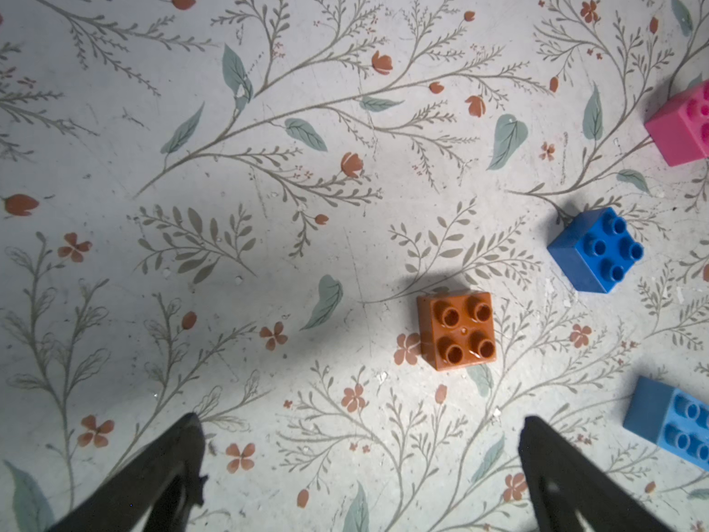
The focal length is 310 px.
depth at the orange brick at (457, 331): 5.7 inches
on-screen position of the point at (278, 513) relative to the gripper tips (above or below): below
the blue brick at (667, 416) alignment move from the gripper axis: right: 6.4 inches; down: 2.4 inches
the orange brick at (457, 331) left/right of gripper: right
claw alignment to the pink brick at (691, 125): right: 7.2 inches; up: 2.8 inches
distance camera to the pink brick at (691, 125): 6.9 inches
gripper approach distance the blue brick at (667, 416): 2.0 inches
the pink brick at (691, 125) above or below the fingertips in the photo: above
